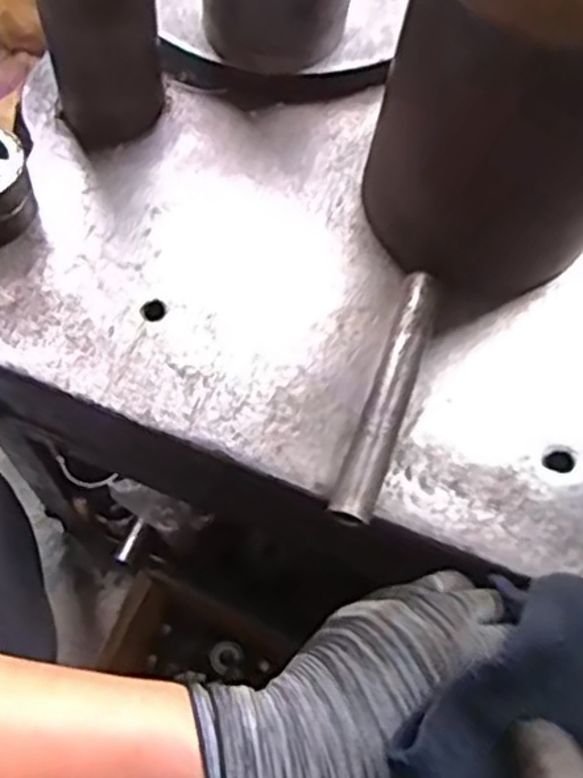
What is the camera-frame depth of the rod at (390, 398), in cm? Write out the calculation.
Edges: (428, 275), (345, 522)
True size across the view ~ 13.6 cm
Size in the image = sqrt((428 - 345)**2 + (522 - 275)**2) = 261 px
Focal length ~ 820 px
Distance from the camera = focal length * true size / size in the image = 820 * 13.6 / 261 = 42.7 cm
